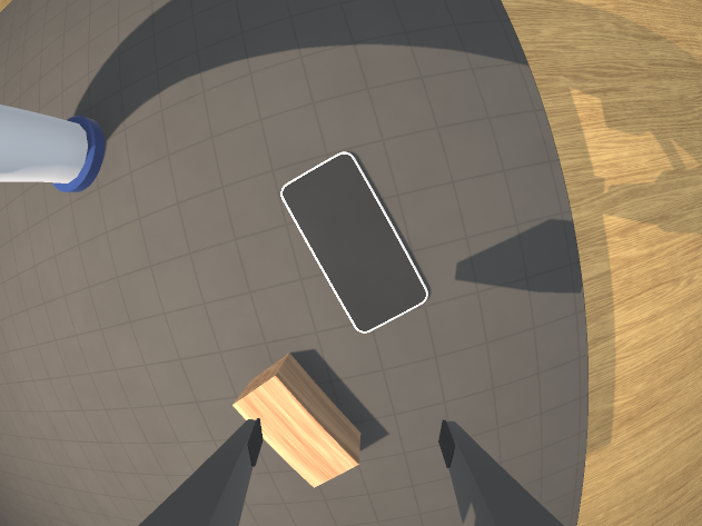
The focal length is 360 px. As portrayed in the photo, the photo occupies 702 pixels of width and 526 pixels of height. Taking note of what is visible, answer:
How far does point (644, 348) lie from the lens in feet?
3.05

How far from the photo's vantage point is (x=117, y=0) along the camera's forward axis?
0.967 ft

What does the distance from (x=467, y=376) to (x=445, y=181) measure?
186mm

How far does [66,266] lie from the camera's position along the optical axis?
1.102 ft

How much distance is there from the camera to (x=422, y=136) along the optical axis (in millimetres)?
300

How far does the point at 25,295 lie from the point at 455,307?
1.812ft

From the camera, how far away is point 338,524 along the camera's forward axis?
0.35 m

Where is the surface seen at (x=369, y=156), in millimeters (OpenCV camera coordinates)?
(17, -94, 304)

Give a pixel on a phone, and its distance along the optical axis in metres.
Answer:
(354,242), 0.305 metres

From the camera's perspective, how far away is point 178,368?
33.9cm

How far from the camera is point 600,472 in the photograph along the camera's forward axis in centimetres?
99.2

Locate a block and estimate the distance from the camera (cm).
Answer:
[300, 422], 27.9 cm

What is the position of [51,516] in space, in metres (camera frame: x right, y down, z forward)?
(-0.623, 0.528, 0.411)

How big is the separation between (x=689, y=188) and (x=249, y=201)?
56.91 inches

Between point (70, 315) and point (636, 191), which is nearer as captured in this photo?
point (70, 315)

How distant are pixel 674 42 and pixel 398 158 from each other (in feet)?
5.05

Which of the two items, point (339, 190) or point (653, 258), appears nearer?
point (339, 190)

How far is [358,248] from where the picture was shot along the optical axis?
30.6 cm
